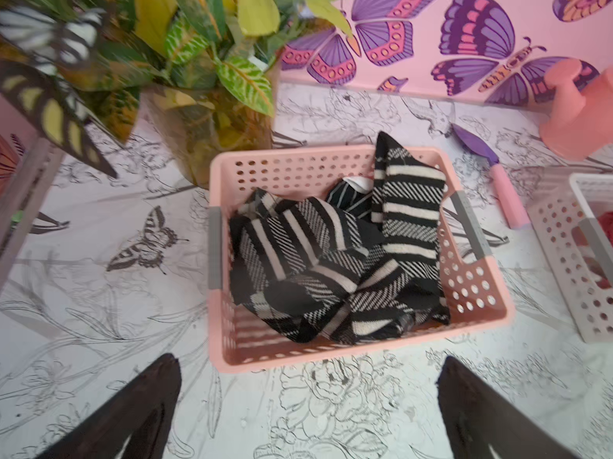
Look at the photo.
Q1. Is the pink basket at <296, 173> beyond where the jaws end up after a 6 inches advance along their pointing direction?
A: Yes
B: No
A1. A

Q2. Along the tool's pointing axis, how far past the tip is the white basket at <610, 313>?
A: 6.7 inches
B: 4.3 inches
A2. A

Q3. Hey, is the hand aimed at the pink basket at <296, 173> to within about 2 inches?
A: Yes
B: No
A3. A

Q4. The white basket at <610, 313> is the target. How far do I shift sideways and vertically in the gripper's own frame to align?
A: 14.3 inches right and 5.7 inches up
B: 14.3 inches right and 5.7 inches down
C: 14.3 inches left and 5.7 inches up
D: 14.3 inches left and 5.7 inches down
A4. B

